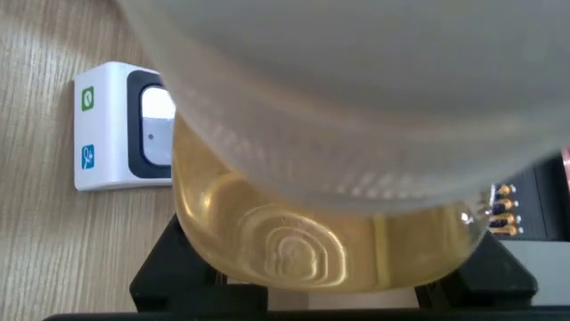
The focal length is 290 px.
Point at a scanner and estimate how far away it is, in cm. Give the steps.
Pixel: (120, 125)
Opposite edges: (124, 63), (124, 187)
Size in the image = 187 − 63 = 124 px
True size ≈ 9.3 cm
Distance from the camera = focal length × true size ÷ size in the image = 290 × 9.3 ÷ 124 = 21.8 cm
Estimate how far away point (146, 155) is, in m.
0.219
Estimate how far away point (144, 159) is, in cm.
21.9
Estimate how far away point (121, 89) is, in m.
0.214
